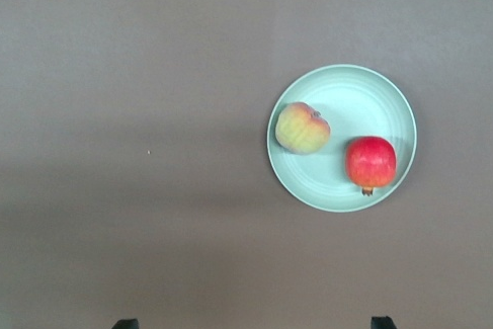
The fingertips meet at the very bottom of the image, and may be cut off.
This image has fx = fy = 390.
Query: So is the pomegranate at column 371, row 157 left of the fingers, or right of them?
Result: Right
Query: Up-down offset from the TCP line to the pomegranate at column 371, row 157, per the wrist camera? No need to be exact.
Result: Up: 0.05 m
Query: Report the distance the pomegranate at column 371, row 157 lies ahead of the fingertips along the gripper's heading. No need to be exact.
Result: Around 0.39 m
